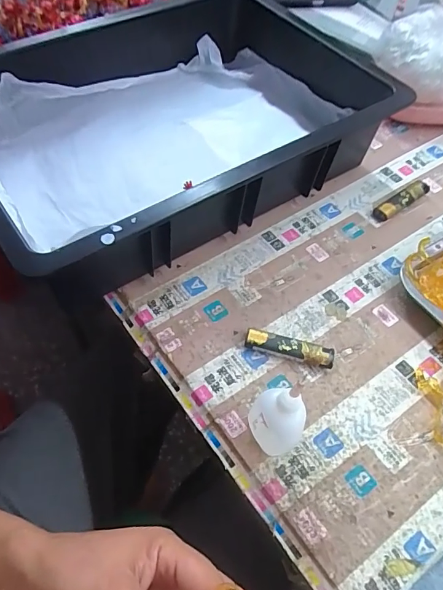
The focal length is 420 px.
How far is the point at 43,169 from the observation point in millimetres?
508

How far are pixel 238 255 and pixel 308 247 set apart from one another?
0.076m

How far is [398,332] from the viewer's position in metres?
0.415

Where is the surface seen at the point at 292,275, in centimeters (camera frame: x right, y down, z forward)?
(7.2, -1.9, 44.3)

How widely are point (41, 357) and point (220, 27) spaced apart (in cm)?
88.6

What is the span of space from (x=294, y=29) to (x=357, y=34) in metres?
0.113

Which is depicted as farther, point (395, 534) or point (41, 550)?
point (395, 534)

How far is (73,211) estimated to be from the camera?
1.554ft

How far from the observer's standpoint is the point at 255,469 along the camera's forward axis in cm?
33.0

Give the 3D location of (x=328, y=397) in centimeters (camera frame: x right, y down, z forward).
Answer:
(9.3, 9.1, 37.1)

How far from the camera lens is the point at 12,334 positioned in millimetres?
1145

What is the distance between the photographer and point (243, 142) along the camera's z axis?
0.562m

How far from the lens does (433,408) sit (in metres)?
0.371

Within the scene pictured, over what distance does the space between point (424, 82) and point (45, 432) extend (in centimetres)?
63.5

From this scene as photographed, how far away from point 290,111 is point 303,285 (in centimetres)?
27.7

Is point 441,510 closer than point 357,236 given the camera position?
Yes

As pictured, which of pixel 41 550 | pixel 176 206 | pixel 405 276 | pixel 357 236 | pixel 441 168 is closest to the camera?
pixel 41 550

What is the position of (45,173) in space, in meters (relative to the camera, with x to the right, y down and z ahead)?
(-0.213, -0.145, 0.506)

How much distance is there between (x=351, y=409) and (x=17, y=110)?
0.503m

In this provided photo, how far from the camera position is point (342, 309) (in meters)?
0.424

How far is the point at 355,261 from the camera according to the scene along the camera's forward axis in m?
0.461

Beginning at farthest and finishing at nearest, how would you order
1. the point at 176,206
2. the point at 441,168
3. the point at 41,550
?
the point at 441,168
the point at 176,206
the point at 41,550
